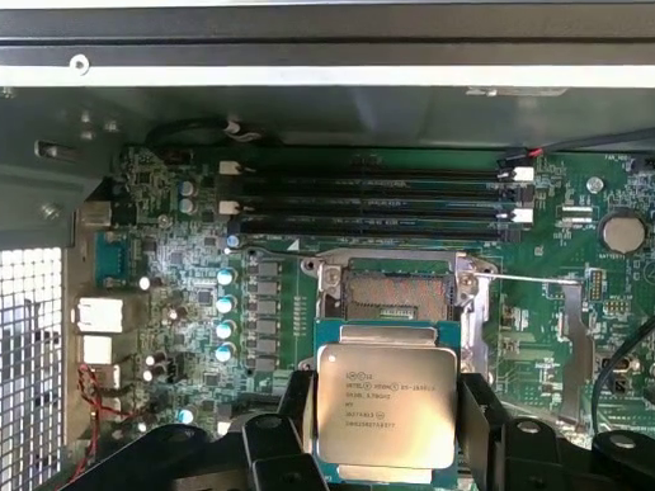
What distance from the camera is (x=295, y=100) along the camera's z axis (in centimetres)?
19.0

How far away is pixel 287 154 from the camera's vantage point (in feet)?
0.90

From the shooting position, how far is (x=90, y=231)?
271 mm

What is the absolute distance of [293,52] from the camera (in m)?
0.12

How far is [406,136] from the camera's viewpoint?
0.786 feet

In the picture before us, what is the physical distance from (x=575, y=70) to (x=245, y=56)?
7.6cm

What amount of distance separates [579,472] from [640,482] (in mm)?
10

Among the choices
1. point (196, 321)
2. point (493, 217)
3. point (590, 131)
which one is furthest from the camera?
point (196, 321)

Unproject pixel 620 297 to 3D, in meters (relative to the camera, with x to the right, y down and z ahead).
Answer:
(0.152, 0.027, 0.253)

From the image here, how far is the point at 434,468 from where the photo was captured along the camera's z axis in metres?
0.14

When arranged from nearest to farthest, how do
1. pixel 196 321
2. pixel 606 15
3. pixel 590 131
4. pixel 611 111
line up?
1. pixel 606 15
2. pixel 611 111
3. pixel 590 131
4. pixel 196 321

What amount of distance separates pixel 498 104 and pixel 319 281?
0.13 metres

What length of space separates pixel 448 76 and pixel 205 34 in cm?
5.8

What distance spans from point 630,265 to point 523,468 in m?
0.21

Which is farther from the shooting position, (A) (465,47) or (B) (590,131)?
(B) (590,131)

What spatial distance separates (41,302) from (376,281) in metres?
0.16

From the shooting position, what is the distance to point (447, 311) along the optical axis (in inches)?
10.20

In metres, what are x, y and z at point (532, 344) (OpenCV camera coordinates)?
(0.108, 0.052, 0.259)

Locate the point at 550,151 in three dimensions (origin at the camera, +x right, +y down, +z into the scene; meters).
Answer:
(0.111, -0.047, 0.244)

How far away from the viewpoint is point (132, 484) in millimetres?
86

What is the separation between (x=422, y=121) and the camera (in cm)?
20.8

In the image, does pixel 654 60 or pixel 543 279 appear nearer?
pixel 654 60

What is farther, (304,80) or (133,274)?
(133,274)
